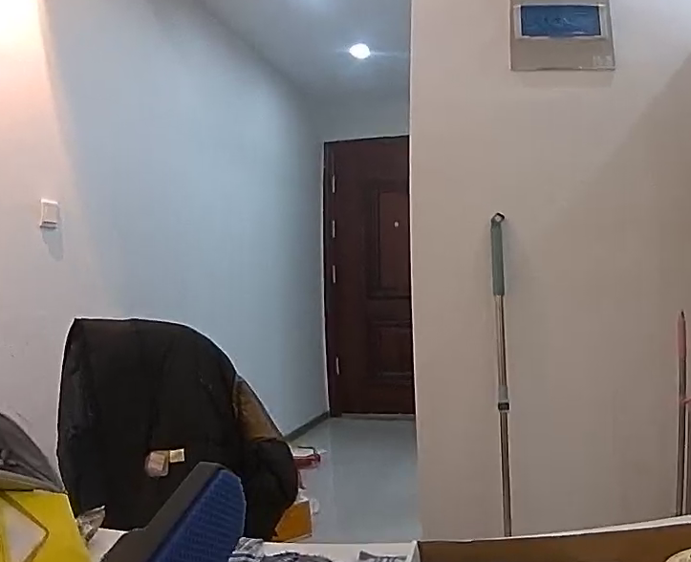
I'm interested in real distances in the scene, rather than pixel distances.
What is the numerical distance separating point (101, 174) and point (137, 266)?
16.95 inches

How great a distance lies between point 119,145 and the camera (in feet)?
7.601

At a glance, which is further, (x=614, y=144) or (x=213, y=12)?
(x=213, y=12)

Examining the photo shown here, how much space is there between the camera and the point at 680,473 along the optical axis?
126.9cm

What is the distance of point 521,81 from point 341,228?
3.048 meters

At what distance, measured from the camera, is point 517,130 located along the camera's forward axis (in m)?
1.676

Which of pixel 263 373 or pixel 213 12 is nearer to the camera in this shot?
pixel 213 12

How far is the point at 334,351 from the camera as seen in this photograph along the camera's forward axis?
464.7 centimetres

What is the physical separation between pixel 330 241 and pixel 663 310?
3371 mm

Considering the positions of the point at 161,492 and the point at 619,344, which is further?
the point at 619,344

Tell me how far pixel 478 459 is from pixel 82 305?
1531 millimetres

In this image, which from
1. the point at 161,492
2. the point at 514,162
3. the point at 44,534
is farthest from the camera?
the point at 514,162

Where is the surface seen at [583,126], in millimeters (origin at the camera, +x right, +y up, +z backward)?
(694, 471, -1611)

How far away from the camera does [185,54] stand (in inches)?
108.80

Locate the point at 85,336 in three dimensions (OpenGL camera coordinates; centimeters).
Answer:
(-68.9, -13.7, -142.8)

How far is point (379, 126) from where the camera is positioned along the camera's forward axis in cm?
458.3

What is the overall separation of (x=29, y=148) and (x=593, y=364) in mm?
1973

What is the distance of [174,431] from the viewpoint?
142.3cm

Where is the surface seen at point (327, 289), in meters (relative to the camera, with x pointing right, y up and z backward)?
(-0.146, -0.064, -4.686)

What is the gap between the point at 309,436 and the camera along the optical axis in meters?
4.046

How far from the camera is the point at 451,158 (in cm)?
173.7

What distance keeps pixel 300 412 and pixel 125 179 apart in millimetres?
2276

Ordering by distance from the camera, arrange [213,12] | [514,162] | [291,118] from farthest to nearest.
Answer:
[291,118] → [213,12] → [514,162]
